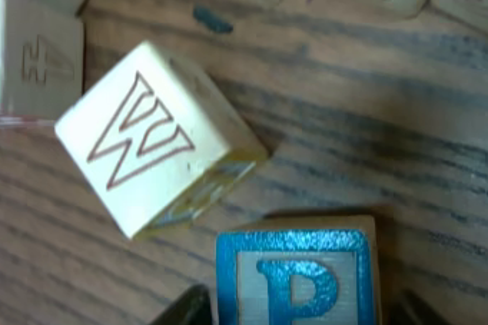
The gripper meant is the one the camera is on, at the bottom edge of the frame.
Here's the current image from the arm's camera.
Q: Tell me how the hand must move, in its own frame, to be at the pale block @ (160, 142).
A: Left 1.1 inches, up 1.2 inches and forward 0.5 inches
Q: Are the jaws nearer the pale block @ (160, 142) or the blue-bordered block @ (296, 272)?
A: The blue-bordered block
